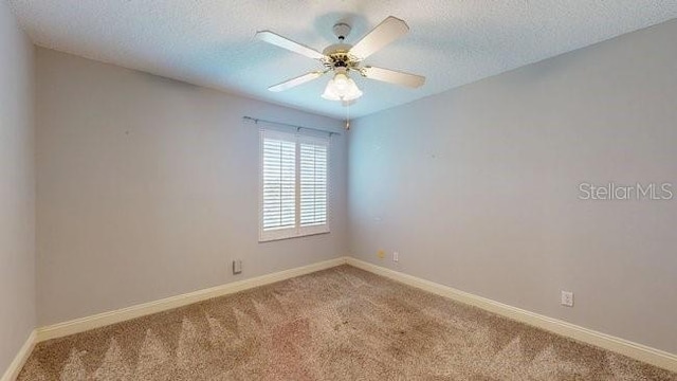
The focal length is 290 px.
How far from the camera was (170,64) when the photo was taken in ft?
8.67

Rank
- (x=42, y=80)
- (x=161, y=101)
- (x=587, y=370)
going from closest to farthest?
(x=587, y=370) → (x=42, y=80) → (x=161, y=101)

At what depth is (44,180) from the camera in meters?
2.36

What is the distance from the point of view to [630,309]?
2146mm

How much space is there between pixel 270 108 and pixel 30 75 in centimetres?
215

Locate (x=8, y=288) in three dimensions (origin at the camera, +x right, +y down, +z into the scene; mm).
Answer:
(-2072, 615, 1812)

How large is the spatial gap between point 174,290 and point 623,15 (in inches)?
172

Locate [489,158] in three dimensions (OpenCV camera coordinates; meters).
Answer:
(1.56, -0.33, 2.98)

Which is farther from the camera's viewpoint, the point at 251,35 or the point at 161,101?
the point at 161,101

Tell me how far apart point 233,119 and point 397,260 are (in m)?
2.77

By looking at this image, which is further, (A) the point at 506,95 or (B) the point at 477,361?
(A) the point at 506,95

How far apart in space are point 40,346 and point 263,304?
1735 mm

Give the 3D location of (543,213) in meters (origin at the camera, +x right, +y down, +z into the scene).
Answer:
(1.84, 0.20, 2.59)

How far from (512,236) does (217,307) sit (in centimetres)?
305

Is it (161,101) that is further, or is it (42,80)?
(161,101)

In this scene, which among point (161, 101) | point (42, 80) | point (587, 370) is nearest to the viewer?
point (587, 370)

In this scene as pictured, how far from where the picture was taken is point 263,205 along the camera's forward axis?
370 cm

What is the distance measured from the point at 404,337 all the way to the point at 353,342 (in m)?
0.44

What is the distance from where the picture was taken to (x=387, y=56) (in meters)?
2.47

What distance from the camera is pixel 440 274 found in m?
3.39

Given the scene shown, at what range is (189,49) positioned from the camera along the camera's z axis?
2.37 meters

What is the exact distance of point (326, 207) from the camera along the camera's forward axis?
439 cm

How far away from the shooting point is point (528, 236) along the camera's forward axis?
2.68m
